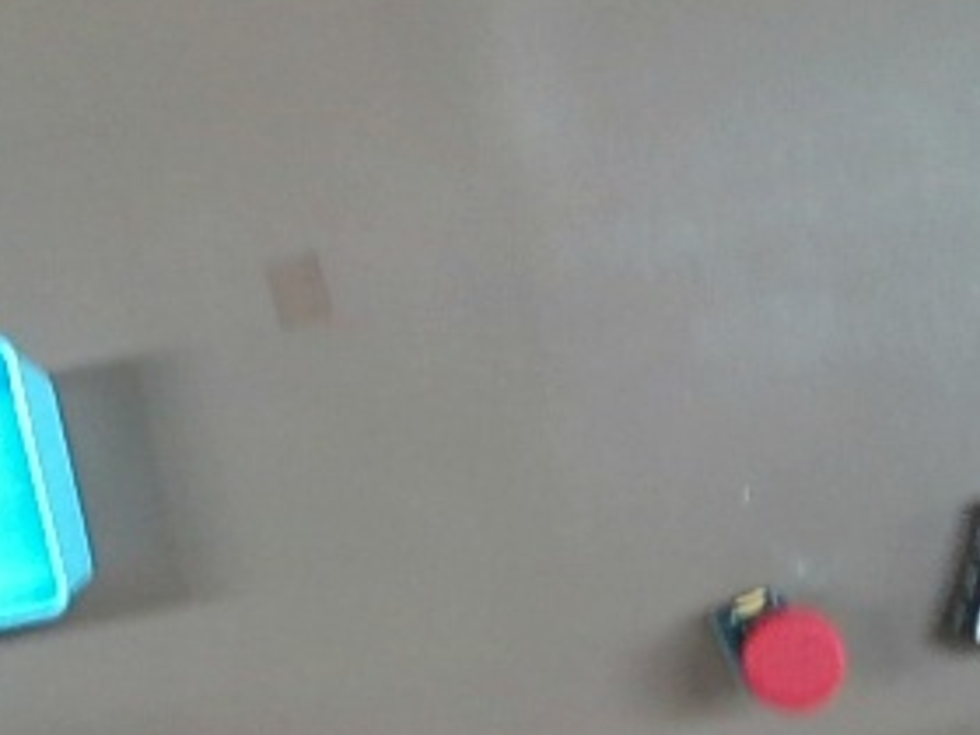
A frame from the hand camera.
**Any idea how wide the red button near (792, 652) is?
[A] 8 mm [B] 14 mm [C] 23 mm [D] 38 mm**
[D]

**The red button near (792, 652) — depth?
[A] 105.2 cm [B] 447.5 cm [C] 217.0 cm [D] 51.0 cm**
[D]

